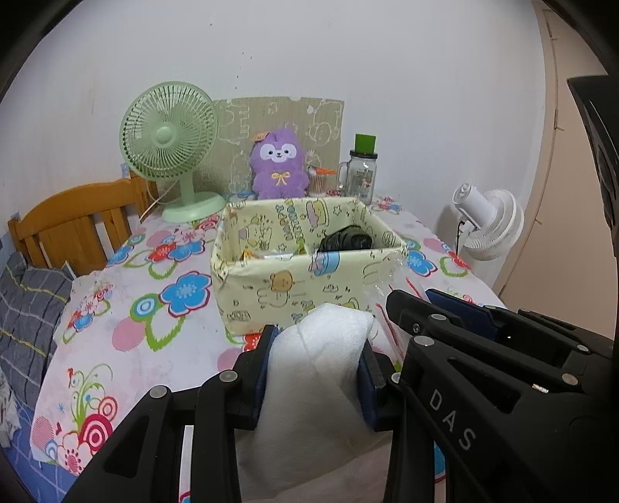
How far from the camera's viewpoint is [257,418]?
6.7 cm

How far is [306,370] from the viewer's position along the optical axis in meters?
0.078

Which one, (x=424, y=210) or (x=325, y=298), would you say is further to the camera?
(x=424, y=210)

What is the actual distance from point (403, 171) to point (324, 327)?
0.769 metres

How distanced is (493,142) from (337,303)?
1013 millimetres

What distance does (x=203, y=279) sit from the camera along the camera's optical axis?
0.325 m

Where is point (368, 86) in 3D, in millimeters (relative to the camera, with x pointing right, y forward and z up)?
(163, 526, 533)

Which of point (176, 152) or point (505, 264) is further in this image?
point (505, 264)

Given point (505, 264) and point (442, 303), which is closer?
point (442, 303)

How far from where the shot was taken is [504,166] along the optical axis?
0.737 meters

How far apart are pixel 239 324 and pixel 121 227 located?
67.7 cm

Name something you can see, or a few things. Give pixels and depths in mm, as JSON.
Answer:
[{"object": "green lid", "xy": [365, 144], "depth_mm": 510}, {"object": "green desk fan", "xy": [170, 143], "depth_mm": 347}, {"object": "folded white foam sheet", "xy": [313, 390], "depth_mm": 75}, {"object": "yellow cartoon-print fabric box", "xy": [294, 286], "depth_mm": 215}, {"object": "purple plush toy", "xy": [278, 163], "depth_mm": 525}]

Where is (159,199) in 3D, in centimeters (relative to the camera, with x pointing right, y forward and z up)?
(-45.6, 58.6, 21.3)

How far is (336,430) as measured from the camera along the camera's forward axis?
0.072 metres

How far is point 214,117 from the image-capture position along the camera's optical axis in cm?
37.0

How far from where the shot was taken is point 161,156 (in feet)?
1.169

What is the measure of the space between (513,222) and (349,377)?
80.0 cm

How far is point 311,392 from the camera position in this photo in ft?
0.245
